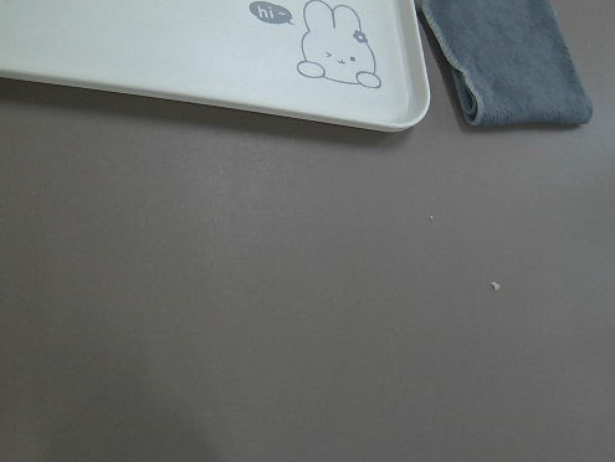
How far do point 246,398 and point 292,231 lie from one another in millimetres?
95

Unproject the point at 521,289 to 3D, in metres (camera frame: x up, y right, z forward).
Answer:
(-0.038, 0.137, 0.373)

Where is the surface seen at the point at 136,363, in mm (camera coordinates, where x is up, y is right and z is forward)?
(-61, -79, 262)

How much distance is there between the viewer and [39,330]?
0.823ft

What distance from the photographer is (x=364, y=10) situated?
40.5cm

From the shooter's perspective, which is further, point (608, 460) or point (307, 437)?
point (608, 460)

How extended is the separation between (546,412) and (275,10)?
0.298 meters

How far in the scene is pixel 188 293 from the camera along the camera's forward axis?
0.933ft

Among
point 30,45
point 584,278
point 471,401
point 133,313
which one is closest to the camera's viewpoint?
point 133,313

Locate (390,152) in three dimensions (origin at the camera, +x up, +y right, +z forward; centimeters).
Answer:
(5.0, 5.3, 37.1)

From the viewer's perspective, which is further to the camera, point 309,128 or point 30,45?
point 309,128

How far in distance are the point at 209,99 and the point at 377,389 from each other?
0.182 metres

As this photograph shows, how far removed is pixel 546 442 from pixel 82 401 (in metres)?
0.260

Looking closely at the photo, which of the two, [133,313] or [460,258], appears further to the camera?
[460,258]

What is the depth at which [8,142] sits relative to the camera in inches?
10.84

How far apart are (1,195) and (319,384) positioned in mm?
179

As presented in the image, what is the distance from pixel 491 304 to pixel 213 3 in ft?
0.821

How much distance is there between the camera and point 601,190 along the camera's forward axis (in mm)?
440

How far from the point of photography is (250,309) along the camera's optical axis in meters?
0.294

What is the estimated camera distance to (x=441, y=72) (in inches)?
16.36

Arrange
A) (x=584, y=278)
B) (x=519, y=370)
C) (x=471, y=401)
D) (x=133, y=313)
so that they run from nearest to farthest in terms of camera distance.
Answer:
(x=133, y=313) → (x=471, y=401) → (x=519, y=370) → (x=584, y=278)

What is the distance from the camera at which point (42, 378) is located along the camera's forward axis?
0.802ft

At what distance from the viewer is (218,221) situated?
305 mm
